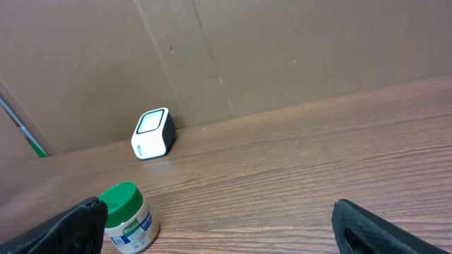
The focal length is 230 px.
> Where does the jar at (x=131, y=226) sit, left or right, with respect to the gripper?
left
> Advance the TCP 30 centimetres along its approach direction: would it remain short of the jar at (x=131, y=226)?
no
